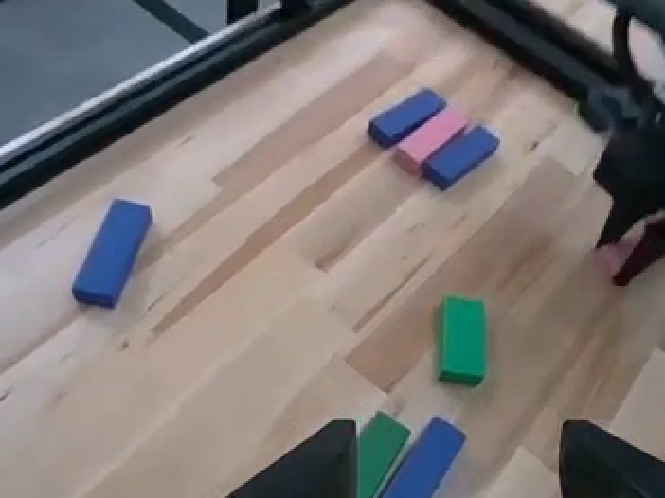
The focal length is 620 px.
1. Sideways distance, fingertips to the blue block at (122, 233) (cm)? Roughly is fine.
left: 20 centimetres
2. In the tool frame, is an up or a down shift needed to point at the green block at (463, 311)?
down
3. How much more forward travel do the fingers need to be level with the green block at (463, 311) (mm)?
316 millimetres
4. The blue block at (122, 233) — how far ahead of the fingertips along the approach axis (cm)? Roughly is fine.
30 centimetres
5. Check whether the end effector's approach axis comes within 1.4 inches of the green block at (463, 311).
no
